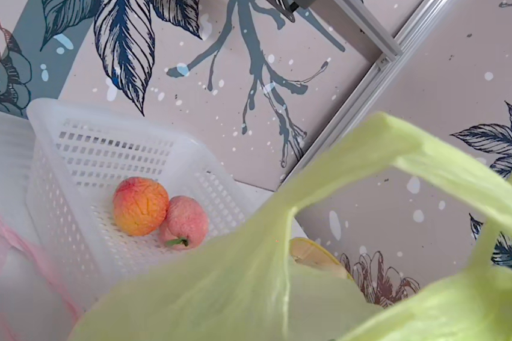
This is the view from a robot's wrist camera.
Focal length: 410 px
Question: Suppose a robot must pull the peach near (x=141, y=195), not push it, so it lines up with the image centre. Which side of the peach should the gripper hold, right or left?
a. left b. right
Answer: b

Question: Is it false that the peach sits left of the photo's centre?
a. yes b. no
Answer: b

